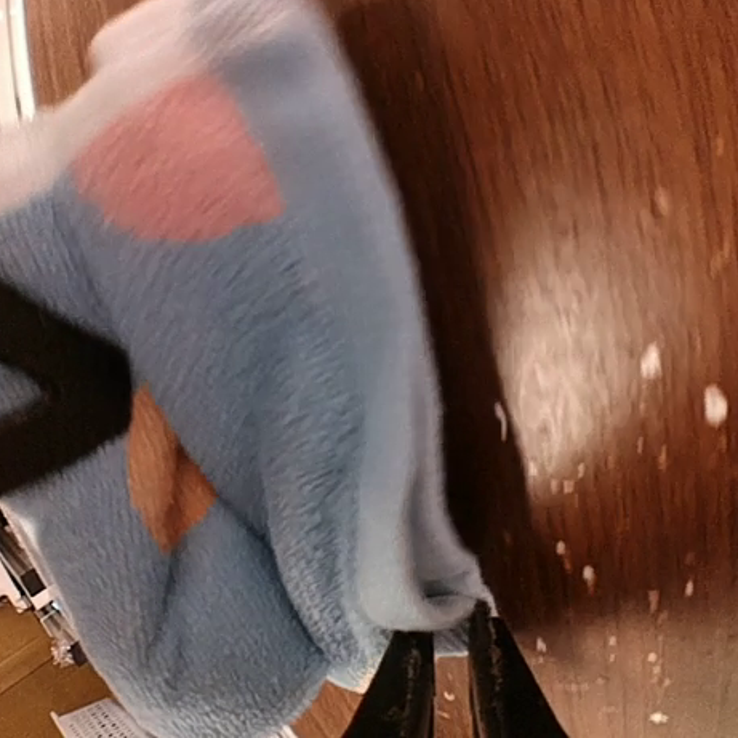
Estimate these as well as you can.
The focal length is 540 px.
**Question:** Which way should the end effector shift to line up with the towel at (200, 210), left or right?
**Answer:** Left

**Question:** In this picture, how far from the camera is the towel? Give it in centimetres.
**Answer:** 6.6 centimeters

